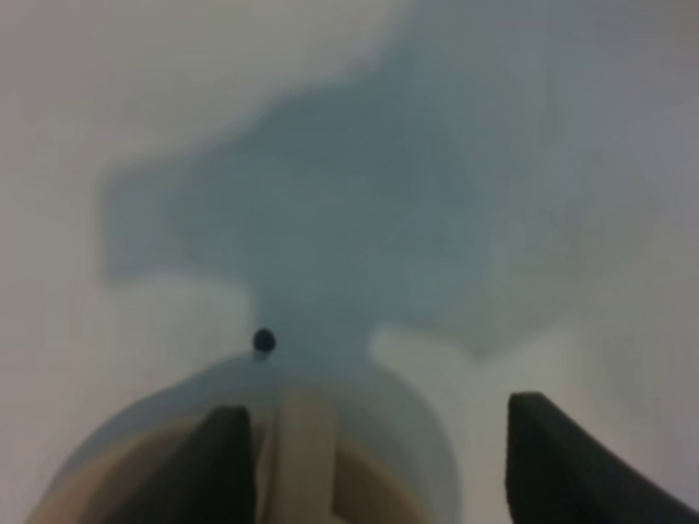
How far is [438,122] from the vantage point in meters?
0.17

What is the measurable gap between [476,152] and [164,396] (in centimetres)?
10.1

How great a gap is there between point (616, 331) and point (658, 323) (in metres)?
0.01

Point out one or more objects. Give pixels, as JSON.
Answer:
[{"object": "loop handle", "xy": [307, 442]}]

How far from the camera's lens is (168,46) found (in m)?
0.16

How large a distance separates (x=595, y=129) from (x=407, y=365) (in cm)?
7.6

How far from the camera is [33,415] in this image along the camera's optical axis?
0.553 feet

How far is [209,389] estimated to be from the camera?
0.560 ft

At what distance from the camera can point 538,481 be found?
101 mm

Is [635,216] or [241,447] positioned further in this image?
[635,216]

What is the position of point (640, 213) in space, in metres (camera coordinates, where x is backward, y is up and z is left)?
(-0.170, 0.013, -0.075)

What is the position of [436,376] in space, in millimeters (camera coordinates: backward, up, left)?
(-174, -29, -24)

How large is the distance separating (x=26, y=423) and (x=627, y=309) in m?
0.16

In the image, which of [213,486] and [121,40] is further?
[121,40]

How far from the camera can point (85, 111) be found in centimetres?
15.9

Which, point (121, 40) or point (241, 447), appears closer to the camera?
point (241, 447)

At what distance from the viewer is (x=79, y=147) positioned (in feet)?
0.52

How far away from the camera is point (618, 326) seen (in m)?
0.17
